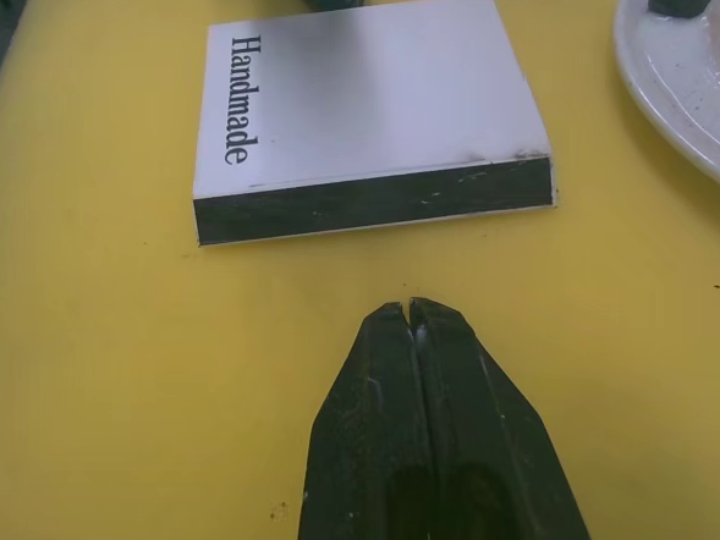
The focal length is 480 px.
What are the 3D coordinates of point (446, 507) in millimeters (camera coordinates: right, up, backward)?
(11, -31, -62)

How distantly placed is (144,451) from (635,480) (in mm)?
91

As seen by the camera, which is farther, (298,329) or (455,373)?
(298,329)

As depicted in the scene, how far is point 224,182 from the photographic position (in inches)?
4.48

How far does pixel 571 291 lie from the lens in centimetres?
10.1

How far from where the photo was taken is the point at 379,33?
135 mm

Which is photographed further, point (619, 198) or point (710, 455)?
point (619, 198)

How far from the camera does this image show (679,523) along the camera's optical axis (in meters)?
0.080

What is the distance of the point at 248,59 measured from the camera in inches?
5.32

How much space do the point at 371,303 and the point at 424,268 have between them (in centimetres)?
1.5

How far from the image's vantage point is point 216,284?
0.110 meters

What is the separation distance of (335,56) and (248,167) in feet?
0.142

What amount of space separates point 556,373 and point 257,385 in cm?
6.0

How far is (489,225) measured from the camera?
0.111 m

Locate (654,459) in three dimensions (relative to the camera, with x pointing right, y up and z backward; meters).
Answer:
(0.053, -0.034, -0.085)

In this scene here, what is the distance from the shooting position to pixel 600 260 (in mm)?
104

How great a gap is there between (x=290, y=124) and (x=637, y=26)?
95mm

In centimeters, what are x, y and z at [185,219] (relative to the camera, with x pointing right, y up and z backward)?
(-4.3, 1.3, -11.9)

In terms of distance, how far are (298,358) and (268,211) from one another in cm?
3.6

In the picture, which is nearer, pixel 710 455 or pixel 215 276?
pixel 710 455

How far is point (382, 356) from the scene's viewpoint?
75mm
